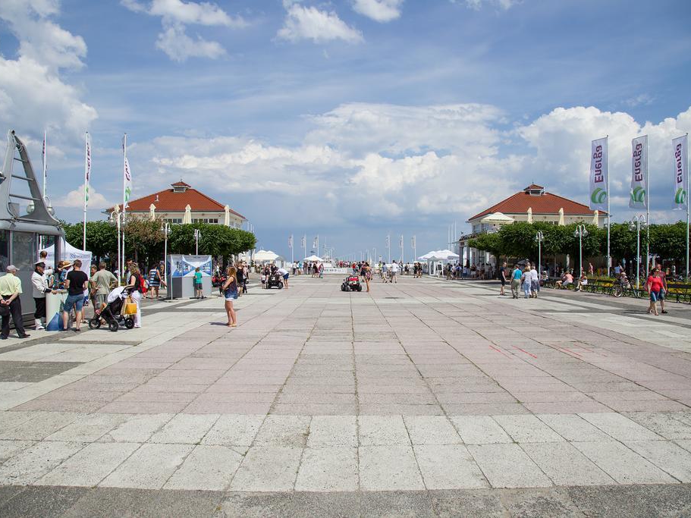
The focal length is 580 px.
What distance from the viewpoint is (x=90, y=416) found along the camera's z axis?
6244mm

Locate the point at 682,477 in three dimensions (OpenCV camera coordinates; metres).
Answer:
(2.67, 1.73, 4.57)

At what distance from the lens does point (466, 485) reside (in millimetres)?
4415

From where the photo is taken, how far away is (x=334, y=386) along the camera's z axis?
7.79 m

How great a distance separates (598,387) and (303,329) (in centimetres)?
786

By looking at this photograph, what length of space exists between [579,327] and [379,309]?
7538 millimetres

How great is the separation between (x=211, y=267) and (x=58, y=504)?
921 inches

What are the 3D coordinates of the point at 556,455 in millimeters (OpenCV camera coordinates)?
(1845, 1720, 5068)

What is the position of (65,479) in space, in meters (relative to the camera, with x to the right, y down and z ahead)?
(-2.16, 1.71, 4.54)

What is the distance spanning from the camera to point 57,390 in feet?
24.5

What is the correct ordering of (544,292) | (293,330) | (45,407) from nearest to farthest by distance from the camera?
(45,407) → (293,330) → (544,292)

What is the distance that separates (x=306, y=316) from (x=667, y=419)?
40.5 ft

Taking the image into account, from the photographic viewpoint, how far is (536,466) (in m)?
4.81

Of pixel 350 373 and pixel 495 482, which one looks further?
pixel 350 373

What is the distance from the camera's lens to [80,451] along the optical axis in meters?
5.14

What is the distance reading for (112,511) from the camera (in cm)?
400

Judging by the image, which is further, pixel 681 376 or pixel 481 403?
pixel 681 376

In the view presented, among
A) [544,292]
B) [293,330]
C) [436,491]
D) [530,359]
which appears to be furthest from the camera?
[544,292]

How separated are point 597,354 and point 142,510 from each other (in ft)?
28.5

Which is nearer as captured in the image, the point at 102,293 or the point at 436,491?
the point at 436,491

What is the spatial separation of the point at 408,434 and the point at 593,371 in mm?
4521

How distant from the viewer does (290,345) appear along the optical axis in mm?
11527

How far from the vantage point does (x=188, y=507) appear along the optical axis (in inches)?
160
